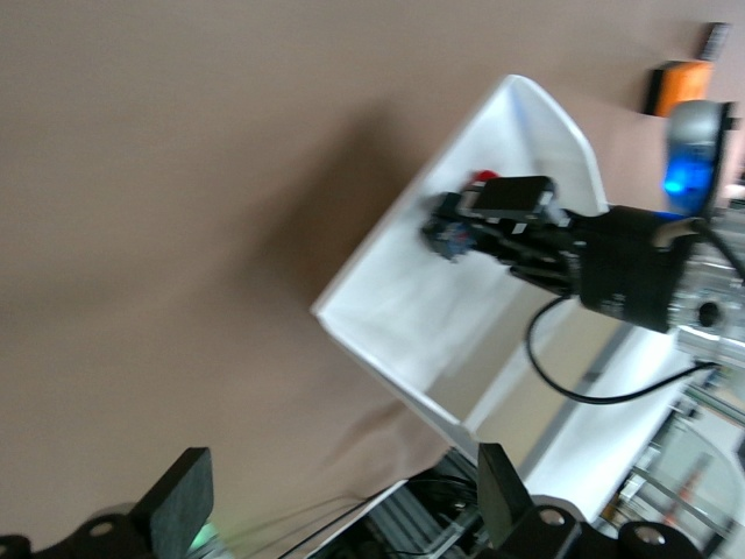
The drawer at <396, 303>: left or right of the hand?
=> right
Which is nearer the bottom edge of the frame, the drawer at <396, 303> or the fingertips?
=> the fingertips
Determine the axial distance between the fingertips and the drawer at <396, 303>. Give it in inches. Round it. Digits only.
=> 11
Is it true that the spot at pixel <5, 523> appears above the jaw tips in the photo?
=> no
